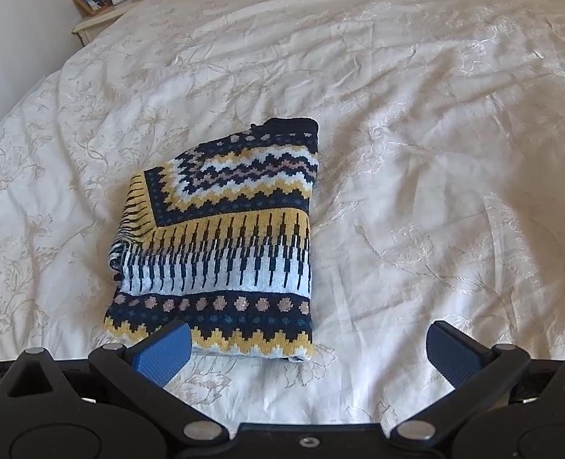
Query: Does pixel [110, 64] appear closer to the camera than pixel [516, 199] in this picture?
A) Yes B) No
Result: B)
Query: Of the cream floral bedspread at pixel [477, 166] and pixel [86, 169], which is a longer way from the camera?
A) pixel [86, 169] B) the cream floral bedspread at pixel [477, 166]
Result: A)
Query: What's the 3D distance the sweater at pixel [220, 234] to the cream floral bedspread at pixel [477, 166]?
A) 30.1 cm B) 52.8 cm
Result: A)
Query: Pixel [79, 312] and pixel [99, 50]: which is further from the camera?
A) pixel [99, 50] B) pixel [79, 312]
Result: A)
